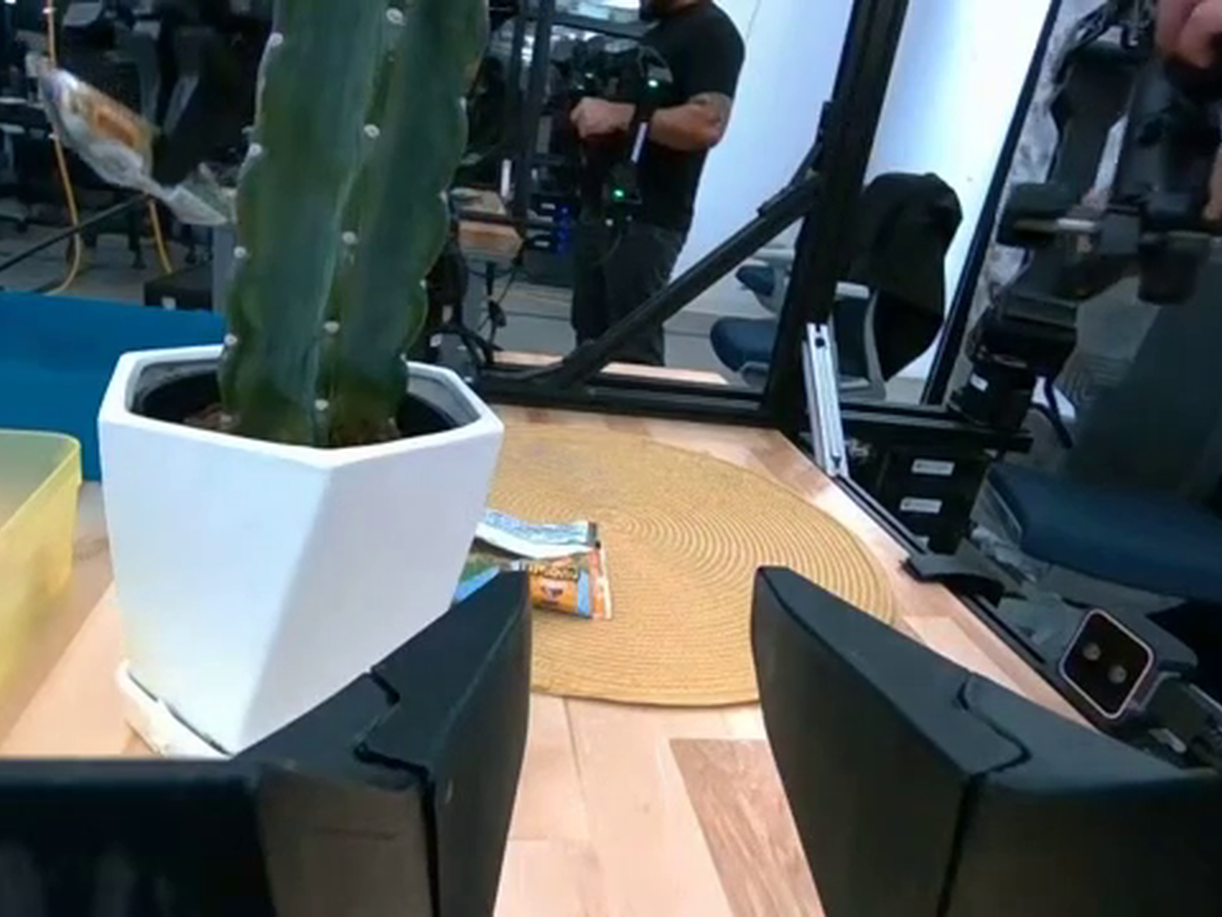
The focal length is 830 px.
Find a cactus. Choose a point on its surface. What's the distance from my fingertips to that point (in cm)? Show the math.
Where the fingertips would meet: pixel (650, 609), depth: about 11.0 cm
Cactus: pixel (372, 59), depth: about 24.4 cm
Forward = object depth - fingertip depth = 24.4 - 11.0 = 13.4 cm
Right of the fingertips: about -7.0 cm
Down from the fingertips: about -14.0 cm
Distance = sqrt(forward^2 + right^2 + down^2) = sqrt(13.4^2 + (-7.0)^2 + (-14.0)^2) = 20.6 cm
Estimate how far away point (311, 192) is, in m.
0.256
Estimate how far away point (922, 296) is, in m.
2.572
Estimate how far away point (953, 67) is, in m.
3.122
